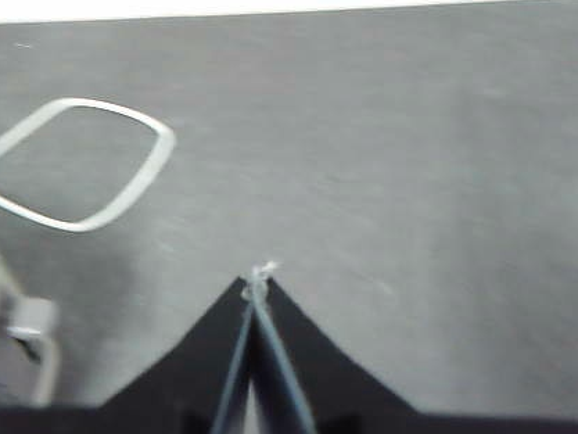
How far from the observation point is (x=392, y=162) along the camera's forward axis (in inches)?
25.64

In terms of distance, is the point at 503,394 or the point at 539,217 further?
the point at 539,217

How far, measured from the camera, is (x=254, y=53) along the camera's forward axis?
0.748 m

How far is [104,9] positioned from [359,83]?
342 mm

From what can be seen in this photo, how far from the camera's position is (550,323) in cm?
55.3

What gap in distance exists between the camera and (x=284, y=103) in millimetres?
700

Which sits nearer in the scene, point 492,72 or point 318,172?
point 318,172

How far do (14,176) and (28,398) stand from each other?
274 mm

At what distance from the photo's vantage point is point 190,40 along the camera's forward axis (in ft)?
2.492

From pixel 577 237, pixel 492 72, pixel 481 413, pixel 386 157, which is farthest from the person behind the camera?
pixel 492 72

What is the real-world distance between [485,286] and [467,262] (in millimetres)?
27

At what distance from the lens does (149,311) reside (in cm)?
55.4

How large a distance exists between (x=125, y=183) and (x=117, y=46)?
8.64 inches

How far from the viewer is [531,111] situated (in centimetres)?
69.1

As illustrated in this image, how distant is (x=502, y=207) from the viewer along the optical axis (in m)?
0.619

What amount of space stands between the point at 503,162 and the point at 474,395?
24.9 cm

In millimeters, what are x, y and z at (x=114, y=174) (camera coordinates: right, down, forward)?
(-181, -44, 639)

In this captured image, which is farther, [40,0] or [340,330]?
[40,0]

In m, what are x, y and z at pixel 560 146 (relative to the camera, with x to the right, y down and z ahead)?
(0.283, -0.074, 0.664)

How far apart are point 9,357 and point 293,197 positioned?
30.6cm

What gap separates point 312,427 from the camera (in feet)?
0.257

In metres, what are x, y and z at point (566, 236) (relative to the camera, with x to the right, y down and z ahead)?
(0.258, 0.017, 0.601)

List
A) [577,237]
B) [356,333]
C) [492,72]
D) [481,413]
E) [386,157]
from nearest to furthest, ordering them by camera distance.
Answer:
[481,413]
[356,333]
[577,237]
[386,157]
[492,72]
